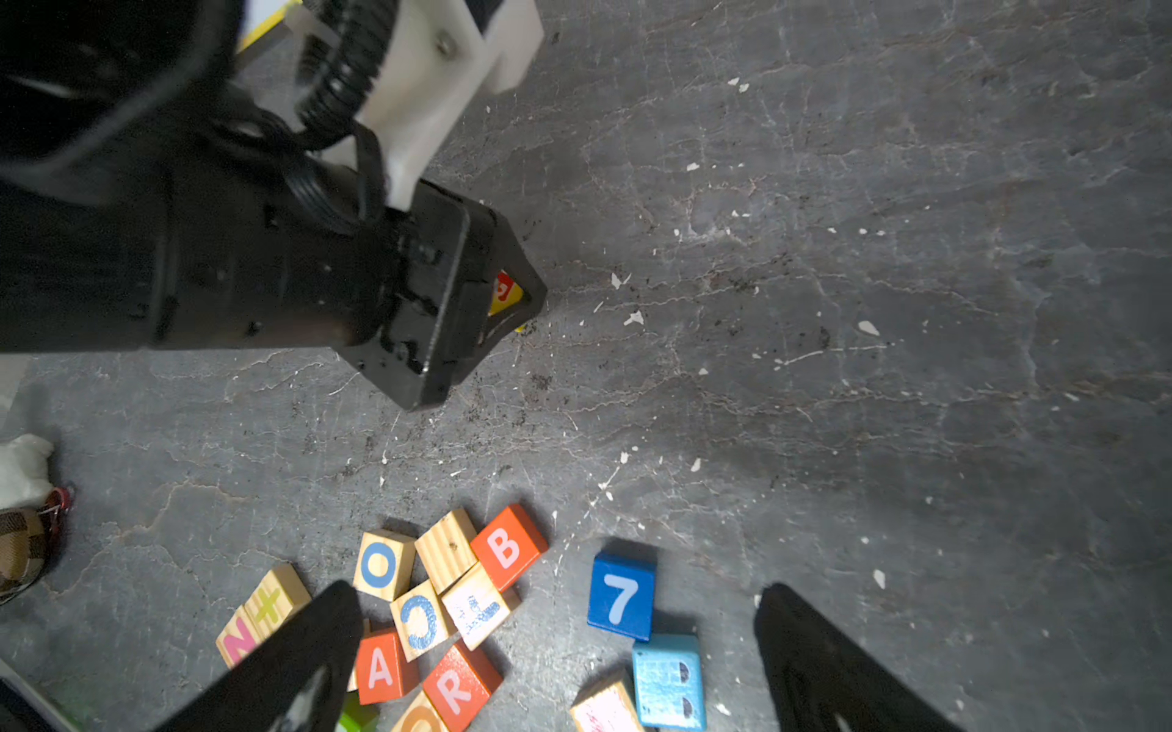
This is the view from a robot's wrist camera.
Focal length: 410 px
estimated width of the plain wooden block at (445, 542) (m) = 0.03
the plain wooden block at (445, 542) observed depth (m) = 0.23
